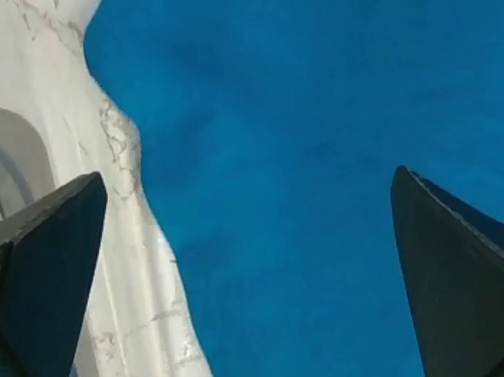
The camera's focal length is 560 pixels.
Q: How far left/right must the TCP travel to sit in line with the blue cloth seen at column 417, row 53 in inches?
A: Close to 3 inches to the right.
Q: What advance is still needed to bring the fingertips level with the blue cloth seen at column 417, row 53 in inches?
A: Still 4 inches.
